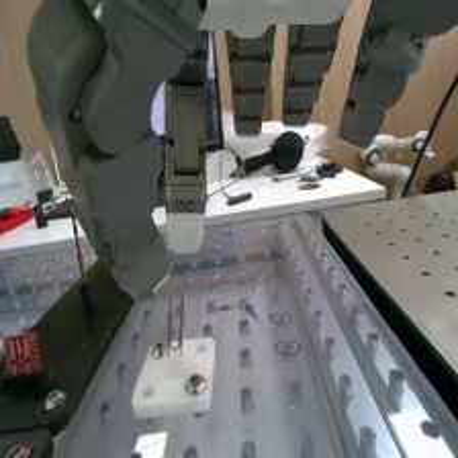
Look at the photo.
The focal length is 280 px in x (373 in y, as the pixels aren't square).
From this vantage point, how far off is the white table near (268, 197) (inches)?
27.9 in

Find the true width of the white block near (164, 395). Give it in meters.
0.040 m

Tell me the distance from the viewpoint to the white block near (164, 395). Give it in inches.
5.4 in

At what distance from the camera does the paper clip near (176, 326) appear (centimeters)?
19.6 cm

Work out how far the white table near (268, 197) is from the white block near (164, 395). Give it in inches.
23.5 in

